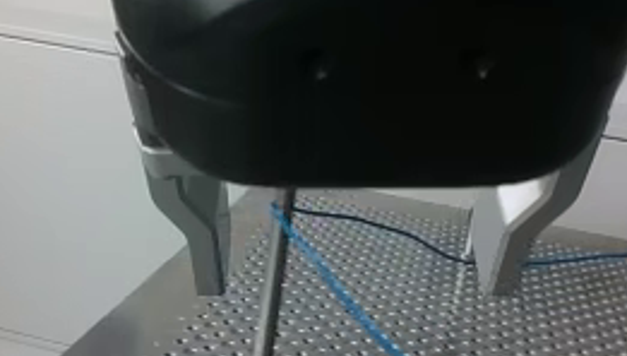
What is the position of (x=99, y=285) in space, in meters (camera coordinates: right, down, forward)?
(-0.463, 0.231, 1.559)

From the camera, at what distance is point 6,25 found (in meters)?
1.441

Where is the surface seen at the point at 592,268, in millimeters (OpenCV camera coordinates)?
(279, 90, 731)

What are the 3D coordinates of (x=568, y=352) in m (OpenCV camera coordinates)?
(0.196, 0.134, 0.556)

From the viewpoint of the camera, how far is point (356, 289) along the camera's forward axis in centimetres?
61.0

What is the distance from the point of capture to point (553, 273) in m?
0.708

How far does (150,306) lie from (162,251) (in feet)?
3.236

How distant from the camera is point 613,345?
578 millimetres

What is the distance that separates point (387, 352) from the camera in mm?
515

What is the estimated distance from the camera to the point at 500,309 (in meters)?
0.613

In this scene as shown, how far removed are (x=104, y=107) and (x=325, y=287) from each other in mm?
944

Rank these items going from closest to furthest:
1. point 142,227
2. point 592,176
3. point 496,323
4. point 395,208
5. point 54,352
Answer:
point 496,323, point 395,208, point 592,176, point 142,227, point 54,352

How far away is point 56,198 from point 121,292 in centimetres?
23.9

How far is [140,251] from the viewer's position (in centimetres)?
151.1

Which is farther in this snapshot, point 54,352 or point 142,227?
point 54,352

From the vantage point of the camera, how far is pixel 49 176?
1.500m

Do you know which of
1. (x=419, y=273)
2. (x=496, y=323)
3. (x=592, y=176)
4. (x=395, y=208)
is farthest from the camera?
(x=592, y=176)

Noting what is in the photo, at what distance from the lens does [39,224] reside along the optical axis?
60.71 inches

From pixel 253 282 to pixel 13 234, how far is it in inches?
44.96

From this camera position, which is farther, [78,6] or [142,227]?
[78,6]

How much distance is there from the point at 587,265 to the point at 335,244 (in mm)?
257

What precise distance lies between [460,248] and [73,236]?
103.4 cm

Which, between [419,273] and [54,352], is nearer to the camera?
[419,273]
